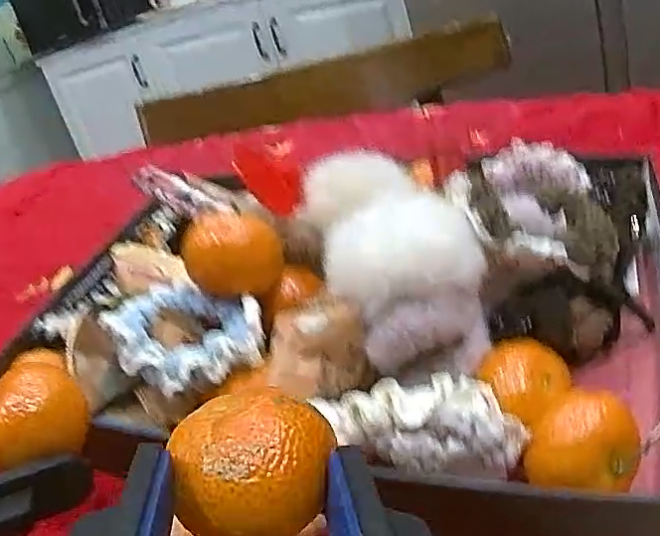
Q1. Estimate the true distance between point x=83, y=198 and point x=317, y=448. In mm, please. Roughly is fine.
A1. 508

Q2. Which of point x=75, y=107 and point x=4, y=414 is the camera farther from?
A2. point x=75, y=107

Q3. need distance point x=75, y=107 to point x=217, y=216
In mm, please. Roughly is fine.
A3. 2022

Q4. So how far away from us is point x=217, y=216 in this picture? In mm, please. Roughly is fine.
A4. 252

Q5. How far is point x=317, y=448 from where the picture was taken? In mm, please. Roughly is fine.
A5. 122

Q6. i need the depth for point x=83, y=198
In mm, please. Roughly is fine.
A6. 559

Q7. Say how far point x=64, y=233 is from point x=265, y=252. In mm, please. Roughly is fine.
A7. 321

